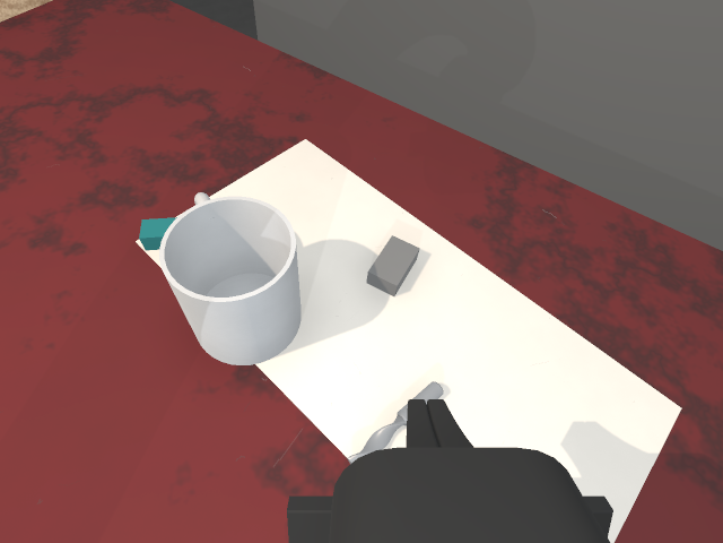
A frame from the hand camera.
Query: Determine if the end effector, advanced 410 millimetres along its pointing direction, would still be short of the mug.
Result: nope
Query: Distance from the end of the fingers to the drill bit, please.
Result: approx. 145 millimetres
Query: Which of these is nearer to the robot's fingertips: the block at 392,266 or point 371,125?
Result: the block at 392,266
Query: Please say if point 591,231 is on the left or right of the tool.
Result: right
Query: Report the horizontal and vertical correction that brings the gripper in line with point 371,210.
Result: 15 millimetres to the left, 27 millimetres up
